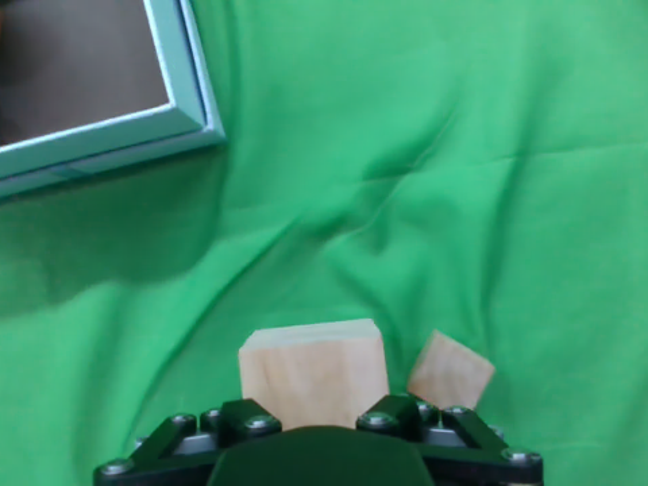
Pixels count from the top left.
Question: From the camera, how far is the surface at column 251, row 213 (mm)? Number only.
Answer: 316

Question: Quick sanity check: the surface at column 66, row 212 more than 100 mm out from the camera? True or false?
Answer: True

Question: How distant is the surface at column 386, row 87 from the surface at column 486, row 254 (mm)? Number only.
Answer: 101

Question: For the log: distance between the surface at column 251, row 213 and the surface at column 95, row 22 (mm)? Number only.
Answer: 127

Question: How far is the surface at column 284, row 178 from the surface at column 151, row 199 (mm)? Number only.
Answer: 70

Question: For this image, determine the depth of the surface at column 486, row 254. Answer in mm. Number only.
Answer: 316

